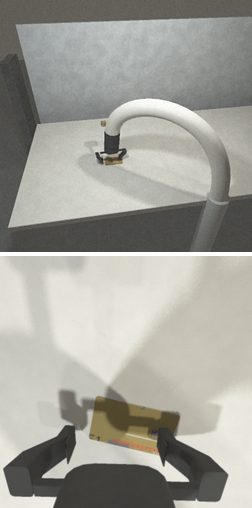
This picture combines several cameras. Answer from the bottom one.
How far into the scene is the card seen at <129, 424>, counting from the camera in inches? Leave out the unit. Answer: 6.5
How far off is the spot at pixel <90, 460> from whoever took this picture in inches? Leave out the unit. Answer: 7.3
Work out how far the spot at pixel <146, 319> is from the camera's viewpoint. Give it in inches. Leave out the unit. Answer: 5.1
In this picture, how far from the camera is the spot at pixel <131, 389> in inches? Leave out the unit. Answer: 6.0
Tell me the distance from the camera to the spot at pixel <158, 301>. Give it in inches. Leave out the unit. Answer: 4.9
